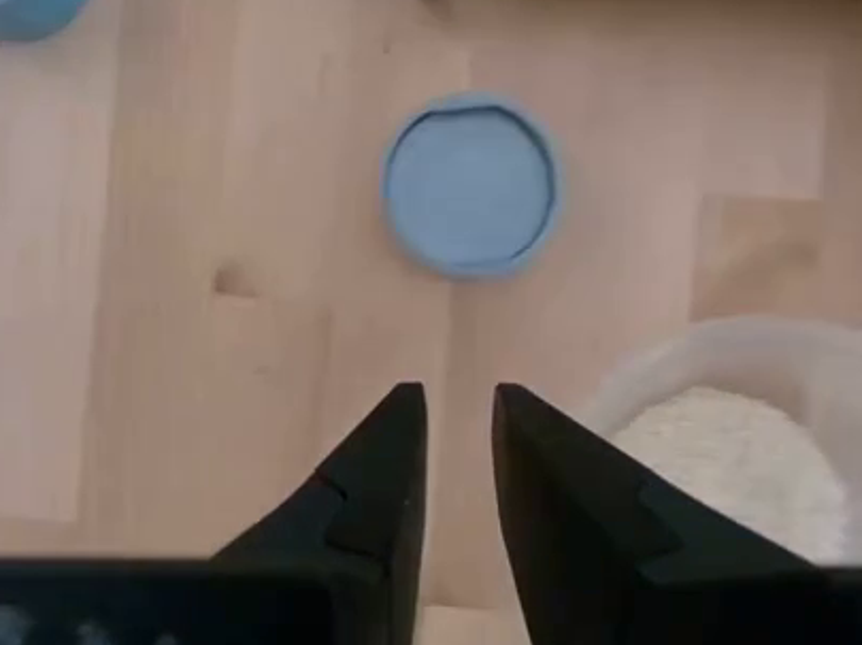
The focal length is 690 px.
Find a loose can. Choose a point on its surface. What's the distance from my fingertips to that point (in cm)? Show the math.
Where the fingertips would meet: pixel (462, 409), depth ≈ 10.9 cm
Loose can: pixel (471, 188), depth ≈ 24.4 cm
Forward = object depth − fingertip depth = 24.4 − 10.9 = 13.5 cm
Right of the fingertips ≈ 1.6 cm
Down from the fingertips ≈ -5.5 cm
Straight-line distance = √(forward² + right² + down²) = √(13.5² + 1.6² + (-5.5)²) = 14.7 cm
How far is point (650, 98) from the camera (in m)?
0.27
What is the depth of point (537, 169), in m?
0.24
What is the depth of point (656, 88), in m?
0.27
